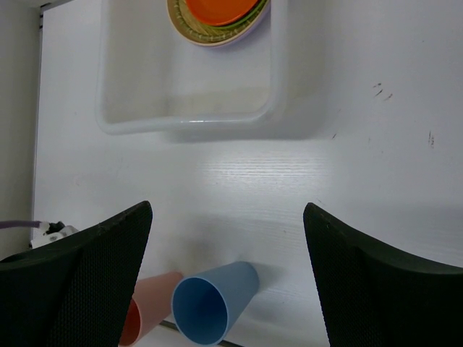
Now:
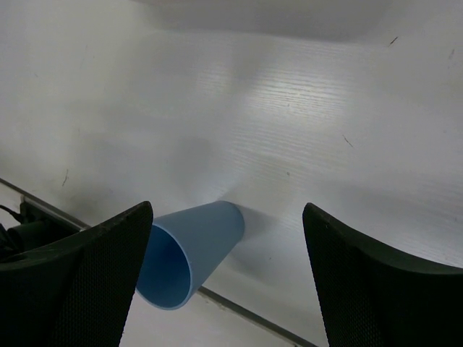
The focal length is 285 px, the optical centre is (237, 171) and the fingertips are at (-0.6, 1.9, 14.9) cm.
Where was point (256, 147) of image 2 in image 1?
[259, 215]
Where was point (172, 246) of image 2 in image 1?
[210, 292]
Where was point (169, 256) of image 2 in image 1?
[208, 302]
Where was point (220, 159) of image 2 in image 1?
[233, 228]
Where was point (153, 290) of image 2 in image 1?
[194, 333]
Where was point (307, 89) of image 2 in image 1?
[287, 171]
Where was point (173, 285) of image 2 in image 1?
[211, 326]
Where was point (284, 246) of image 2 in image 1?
[293, 290]
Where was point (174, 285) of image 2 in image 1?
[212, 326]
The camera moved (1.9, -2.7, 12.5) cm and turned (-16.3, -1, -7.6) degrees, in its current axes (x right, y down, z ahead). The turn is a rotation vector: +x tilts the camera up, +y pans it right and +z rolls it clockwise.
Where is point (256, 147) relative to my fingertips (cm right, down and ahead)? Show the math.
Same point in image 1: (259, 215)
Lens distortion: small, but there's too little parallax to triangulate reliably
Estimated depth ≈ 33.2 cm
Right of the camera = (x − centre x) × depth / focal length = (256 − 237) × 33.2 / 285 = 2.2 cm
Down from the camera = (y − centre y) × depth / focal length = (147 − 171) × 33.2 / 285 = -2.8 cm
From the fingertips = (right, down, depth) − fingertips = (2.2, -2.8, 33.2) − (-0.6, 1.9, 14.9) = (2.8, -4.7, 18.3) cm
Between the fingers? no
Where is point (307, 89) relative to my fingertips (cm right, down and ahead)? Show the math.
Same point in image 1: (287, 171)
Lens distortion: small
Corrected for the turn = (287, 171) rotated by (16.3, 1, 7.6) degrees = (299, 95)
Parallax in x = 299 − 307 = -8 px, too small to triangulate
Estimated depth ≈ 29.4 cm
Right of the camera = (x − centre x) × depth / focal length = (307 − 237) × 29.4 / 285 = 7.2 cm
Down from the camera = (y − centre y) × depth / focal length = (89 − 171) × 29.4 / 285 = -8.5 cm
From the fingertips = (right, down, depth) − fingertips = (7.2, -8.5, 29.4) − (-0.6, 1.9, 14.9) = (7.8, -10.4, 14.5) cm
Between the fingers? no
